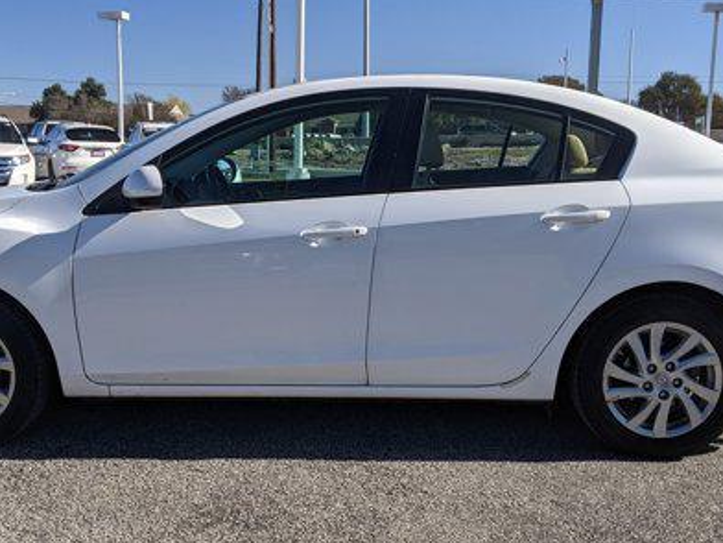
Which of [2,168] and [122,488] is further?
[2,168]

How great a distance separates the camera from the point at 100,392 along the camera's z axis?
13.2ft

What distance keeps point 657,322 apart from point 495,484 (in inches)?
40.7

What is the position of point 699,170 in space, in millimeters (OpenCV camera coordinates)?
(1532, -455, 4071)

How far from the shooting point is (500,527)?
338 centimetres

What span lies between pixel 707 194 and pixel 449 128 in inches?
46.5

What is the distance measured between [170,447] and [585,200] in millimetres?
2205

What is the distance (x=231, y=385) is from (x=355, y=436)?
70 cm

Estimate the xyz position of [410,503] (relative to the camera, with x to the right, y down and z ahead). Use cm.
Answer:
(20, 94, 359)

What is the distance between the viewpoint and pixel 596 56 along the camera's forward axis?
17618mm

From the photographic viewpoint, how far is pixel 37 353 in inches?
156

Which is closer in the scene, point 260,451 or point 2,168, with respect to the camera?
point 260,451

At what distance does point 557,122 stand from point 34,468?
2.80m

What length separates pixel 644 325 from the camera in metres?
3.99

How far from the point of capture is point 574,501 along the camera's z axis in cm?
362

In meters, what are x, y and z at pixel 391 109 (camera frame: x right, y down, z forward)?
(0.14, -0.74, 4.10)

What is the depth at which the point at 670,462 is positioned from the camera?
4.09m

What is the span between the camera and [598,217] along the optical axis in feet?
12.9

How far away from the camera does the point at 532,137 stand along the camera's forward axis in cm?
409

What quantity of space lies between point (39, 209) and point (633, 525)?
2.87 meters
